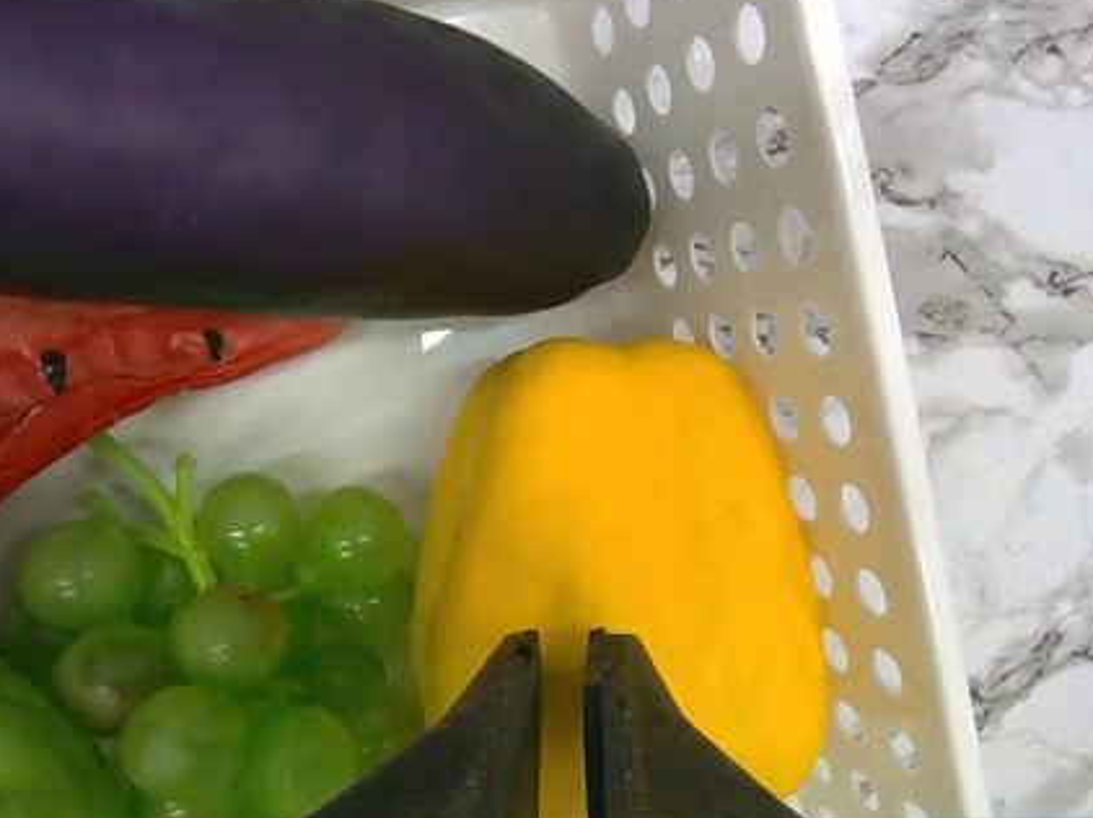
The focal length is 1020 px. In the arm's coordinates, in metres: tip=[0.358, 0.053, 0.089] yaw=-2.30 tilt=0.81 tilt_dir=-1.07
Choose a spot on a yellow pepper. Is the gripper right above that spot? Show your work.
Yellow pepper: pixel (607, 495)
Going straight down, the gripper lands at: (576, 658)
Offset right in the image ≈ 0.008 m
Offset up in the image ≈ 0.023 m
Image right, in the arm's axes = (cos(yaw), sin(yaw)) = (cos(-2.30), sin(-2.30)) = (-0.666, -0.746)
Image up, in the arm's axes = (-sin(yaw), cos(yaw)) = (0.746, -0.666)
Move = offset right × image right + offset up × image up = 0.008 × (-0.666, -0.746) + 0.023 × (0.746, -0.666) = (0.012, -0.021) m
New position = tip + move = (0.358, 0.053) + (0.012, -0.021) = (0.370, 0.032) m
Length of the move = √(0.012² + (-0.021)²) = 0.024 m
Lined up (within 0.02 m)? 0.024 ≥ 0.02, so no
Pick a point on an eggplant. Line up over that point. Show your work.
Eggplant: pixel (45, 120)
Going straight down, the gripper lands at: (576, 658)
Offset right in the image ≈ -0.065 m
Offset up in the image ≈ 0.071 m
Image right, in the arm's axes = (cos(yaw), sin(yaw)) = (cos(-2.30), sin(-2.30)) = (-0.666, -0.746)
Image up, in the arm's axes = (-sin(yaw), cos(yaw)) = (0.746, -0.666)
Move = offset right × image right + offset up × image up = -0.065 × (-0.666, -0.746) + 0.071 × (0.746, -0.666) = (0.096, 0.001) m
New position = tip + move = (0.358, 0.053) + (0.096, 0.001) = (0.454, 0.054) m
Length of the move = √(0.096² + 0.001²) = 0.096 m
Lined up before moving (within 0.02 m)? 0.096 ≥ 0.02, so no
